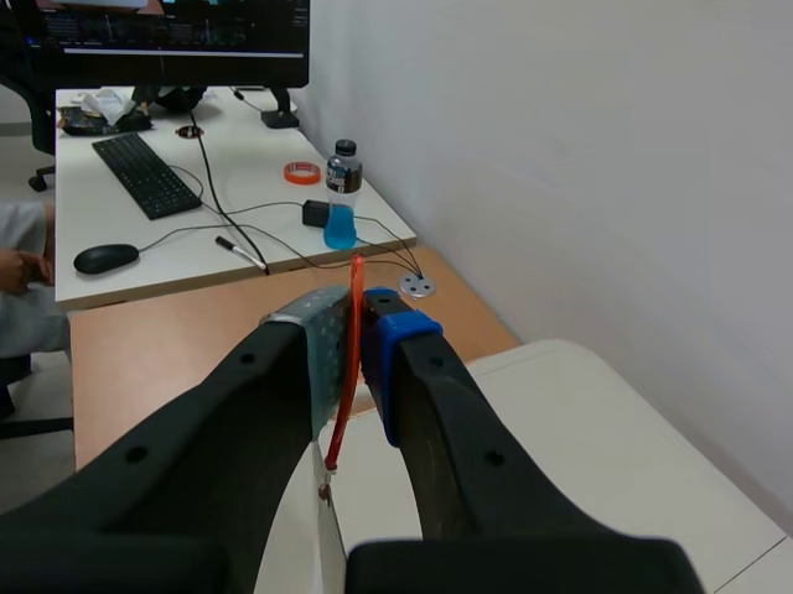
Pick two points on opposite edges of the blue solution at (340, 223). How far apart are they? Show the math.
True size ~ 9.1 cm
Edges: (340, 204), (340, 249)
Size in pixels = 249 - 204 = 45 px
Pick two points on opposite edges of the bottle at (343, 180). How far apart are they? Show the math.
True size ~ 22.3 cm
Edges: (337, 249), (347, 141)
Size in pixels = sqrt((347 - 337)**2 + (249 - 141)**2) = 108 px
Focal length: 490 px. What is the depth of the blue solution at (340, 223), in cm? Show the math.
Depth = focal length * true size / size in pixels = 490 * 9.1 / 45 = 99.1 cm
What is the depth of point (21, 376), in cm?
103.9
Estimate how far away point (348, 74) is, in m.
1.208
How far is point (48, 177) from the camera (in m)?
2.226
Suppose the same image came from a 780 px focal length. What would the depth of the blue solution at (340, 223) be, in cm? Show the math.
Depth = focal length * true size / size in pixels = 780 * 9.1 / 45 = 157.7 cm
